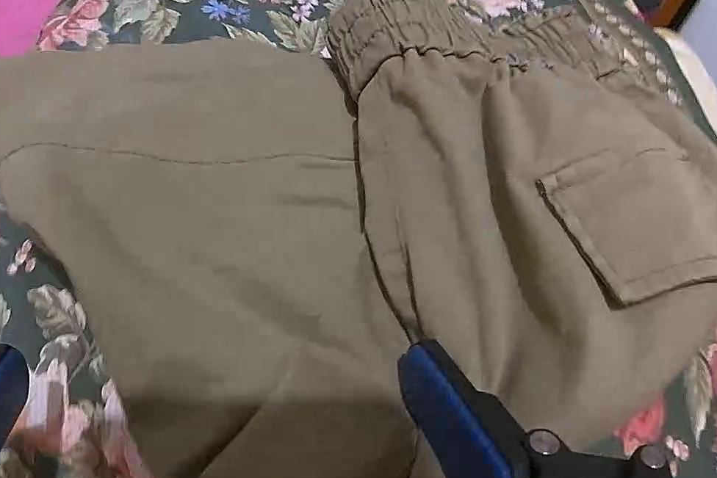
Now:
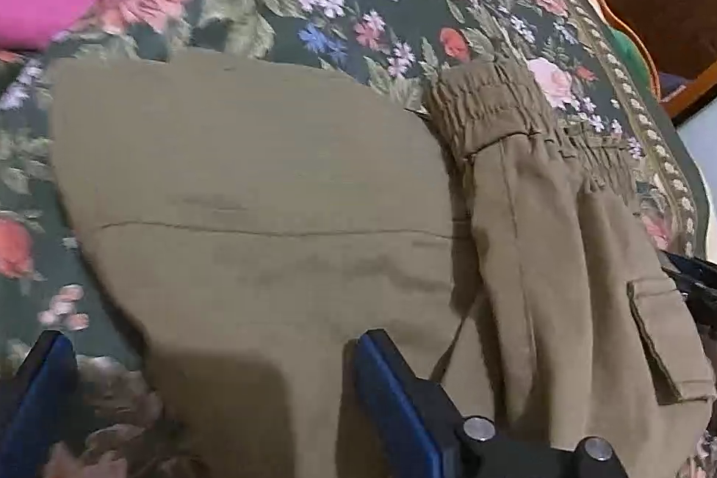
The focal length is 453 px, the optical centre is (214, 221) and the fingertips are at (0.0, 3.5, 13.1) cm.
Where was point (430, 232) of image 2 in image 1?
[317, 154]
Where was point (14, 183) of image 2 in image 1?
out of view
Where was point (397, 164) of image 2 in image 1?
[280, 99]
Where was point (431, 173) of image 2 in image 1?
[321, 102]
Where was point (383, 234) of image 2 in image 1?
[264, 160]
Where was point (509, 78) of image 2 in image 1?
[382, 1]
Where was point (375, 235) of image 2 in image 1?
[256, 162]
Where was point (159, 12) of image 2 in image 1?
[80, 30]
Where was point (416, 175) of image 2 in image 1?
[303, 106]
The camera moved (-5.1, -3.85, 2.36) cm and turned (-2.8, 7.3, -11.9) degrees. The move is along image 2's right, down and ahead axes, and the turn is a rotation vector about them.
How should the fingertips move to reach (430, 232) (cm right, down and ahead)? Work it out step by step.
In image 1: (317, 154)
Lens distortion: too large to triangulate
Depth by eye ≈ 14.0 cm
Right of the camera ≈ 7.3 cm
Down from the camera ≈ 0.4 cm
From the fingertips = (right, down, depth) − fingertips = (7.3, 0.4, 14.0) − (0.0, 3.5, 13.1) = (7.3, -3.1, 0.9) cm
Between the fingers? no
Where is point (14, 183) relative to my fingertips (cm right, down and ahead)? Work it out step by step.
In image 1: out of view, so can't triangulate
Depth by eye ≈ 14.7 cm
Right of the camera ≈ -7.0 cm
Down from the camera ≈ -1.3 cm
From the fingertips = (right, down, depth) − fingertips = (-7.0, -1.3, 14.7) − (0.0, 3.5, 13.1) = (-7.0, -4.8, 1.6) cm
Between the fingers? no
